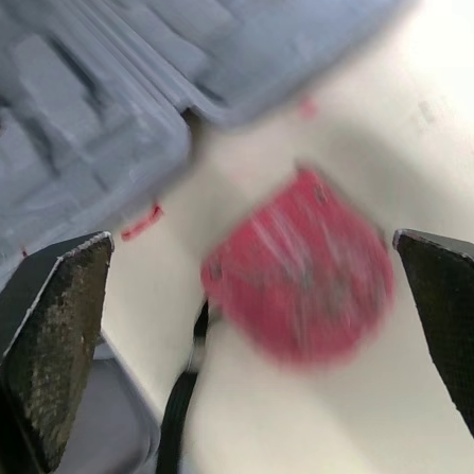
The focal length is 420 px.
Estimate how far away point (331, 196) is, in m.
0.158
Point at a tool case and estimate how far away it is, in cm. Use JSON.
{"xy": [35, 102], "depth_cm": 18.7}
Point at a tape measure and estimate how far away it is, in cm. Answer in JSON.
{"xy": [299, 262], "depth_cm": 14.9}
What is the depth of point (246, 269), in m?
0.150
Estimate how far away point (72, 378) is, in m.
0.073
